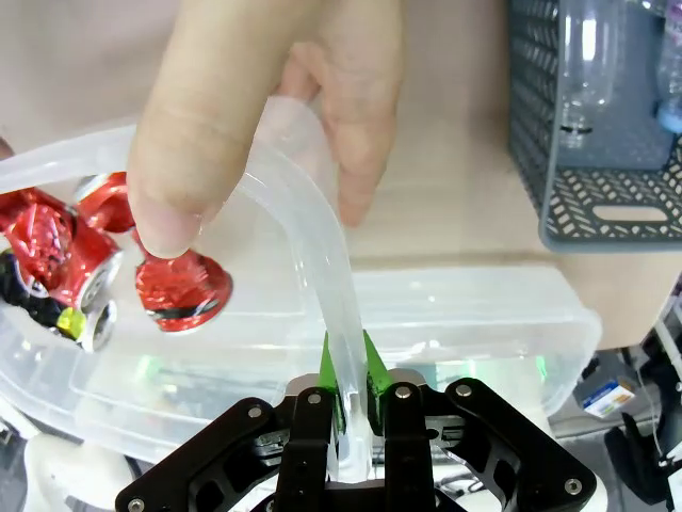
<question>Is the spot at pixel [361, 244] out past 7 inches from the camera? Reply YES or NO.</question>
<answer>YES.</answer>
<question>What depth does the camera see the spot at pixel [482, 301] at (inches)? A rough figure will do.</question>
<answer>Around 14 inches.</answer>
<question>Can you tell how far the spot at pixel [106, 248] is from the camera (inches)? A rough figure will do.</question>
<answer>Around 6 inches.</answer>
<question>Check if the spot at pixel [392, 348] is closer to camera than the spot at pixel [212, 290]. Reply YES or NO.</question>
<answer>NO.</answer>
